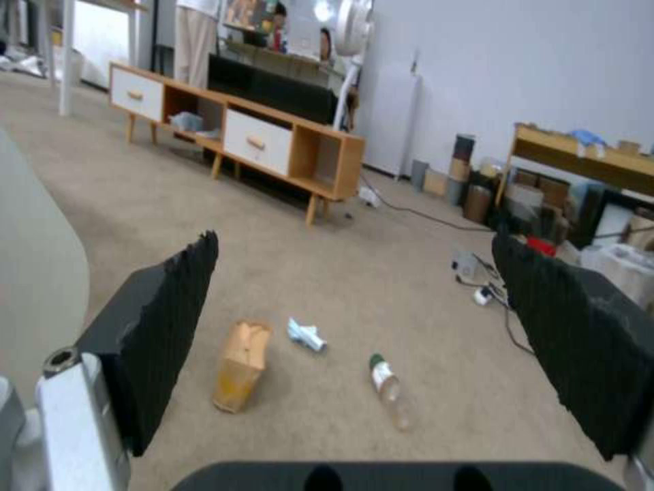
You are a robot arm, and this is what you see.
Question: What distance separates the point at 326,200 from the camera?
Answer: 195 centimeters

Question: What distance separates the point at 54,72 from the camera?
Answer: 347 centimeters

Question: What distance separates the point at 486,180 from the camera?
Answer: 346 centimeters

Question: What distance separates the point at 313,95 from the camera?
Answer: 206 centimeters

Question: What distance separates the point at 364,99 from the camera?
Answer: 473 centimeters

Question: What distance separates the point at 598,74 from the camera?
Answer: 366 centimeters

